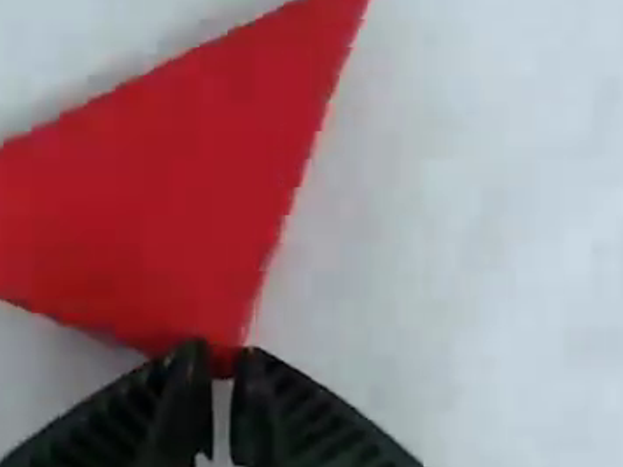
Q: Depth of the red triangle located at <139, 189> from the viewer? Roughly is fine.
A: 13 centimeters
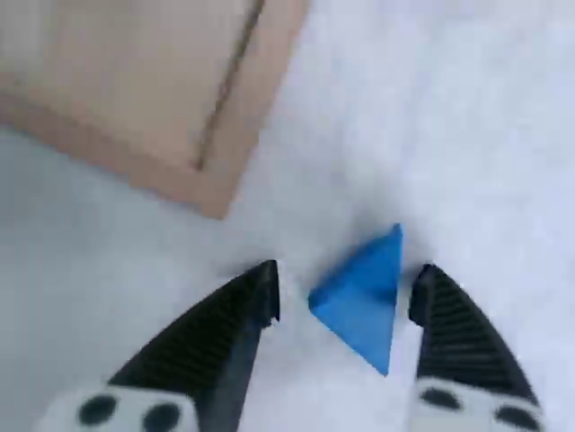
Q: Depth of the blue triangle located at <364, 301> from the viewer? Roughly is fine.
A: 11 centimeters
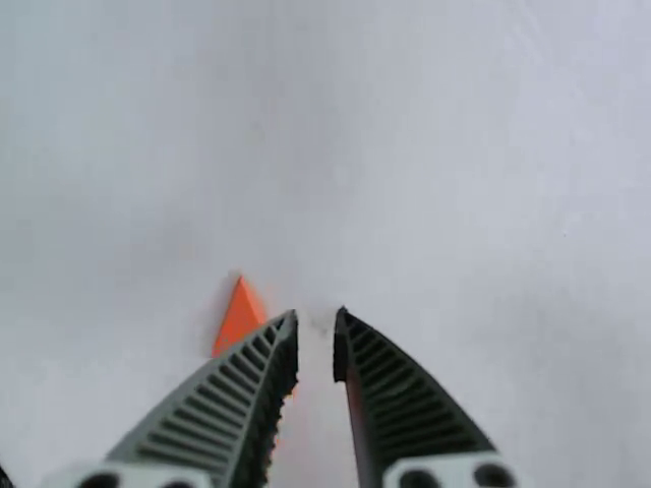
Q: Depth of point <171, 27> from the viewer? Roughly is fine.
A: 19 centimeters
